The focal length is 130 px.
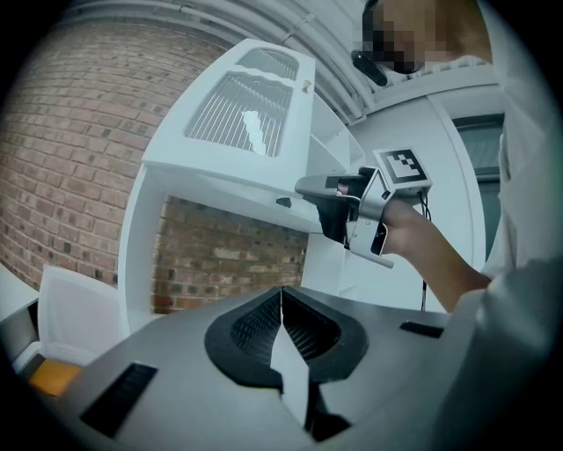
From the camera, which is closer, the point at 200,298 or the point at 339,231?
the point at 339,231

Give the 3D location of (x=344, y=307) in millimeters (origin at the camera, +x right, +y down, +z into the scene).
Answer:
(38, 51, 66)

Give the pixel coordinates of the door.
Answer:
(237, 122)

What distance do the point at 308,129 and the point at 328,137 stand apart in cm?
66.6

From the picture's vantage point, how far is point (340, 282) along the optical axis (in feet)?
1.78

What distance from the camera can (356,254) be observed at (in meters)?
0.15

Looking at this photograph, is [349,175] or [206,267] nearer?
[349,175]

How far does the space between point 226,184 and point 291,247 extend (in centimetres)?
60.5

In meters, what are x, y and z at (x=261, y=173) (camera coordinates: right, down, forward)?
(-0.032, -0.080, 0.210)

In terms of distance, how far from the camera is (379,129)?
40.58 inches

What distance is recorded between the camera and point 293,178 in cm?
22.5

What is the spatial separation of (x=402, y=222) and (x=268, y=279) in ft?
2.19

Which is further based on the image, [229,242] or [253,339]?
[229,242]

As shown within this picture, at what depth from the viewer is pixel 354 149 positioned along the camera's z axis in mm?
793

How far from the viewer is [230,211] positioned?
533 millimetres

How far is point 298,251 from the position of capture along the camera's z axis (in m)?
0.82

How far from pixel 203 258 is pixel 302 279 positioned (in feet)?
1.73

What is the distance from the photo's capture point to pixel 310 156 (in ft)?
1.86
